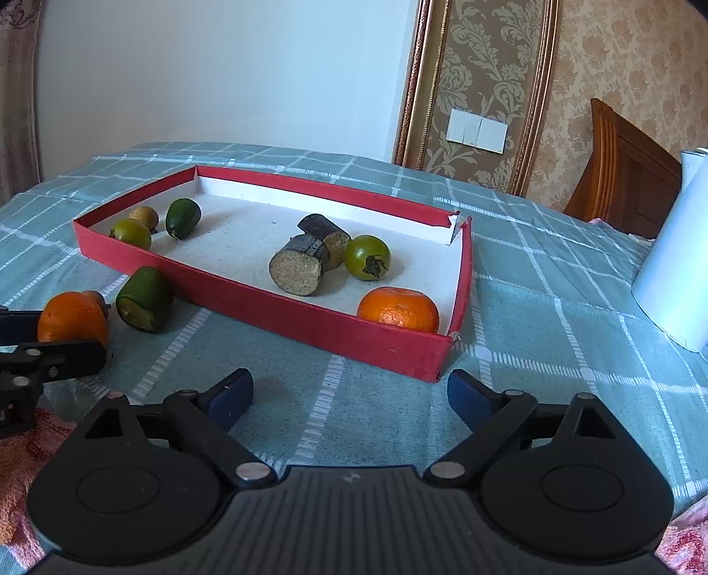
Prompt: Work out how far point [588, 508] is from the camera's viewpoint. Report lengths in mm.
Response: The camera is 37 mm from point [588, 508].

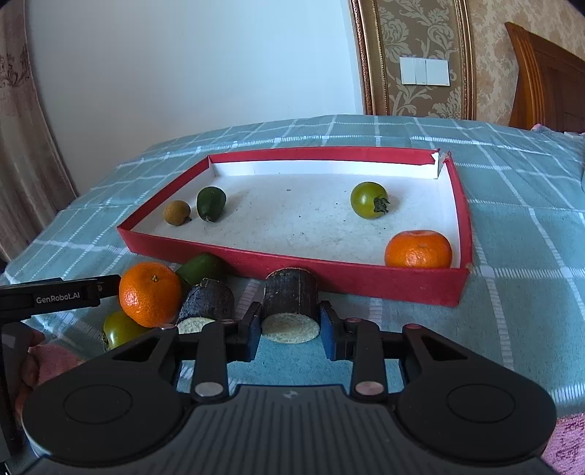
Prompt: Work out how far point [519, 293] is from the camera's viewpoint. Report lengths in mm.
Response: The camera is 145 mm from point [519, 293].

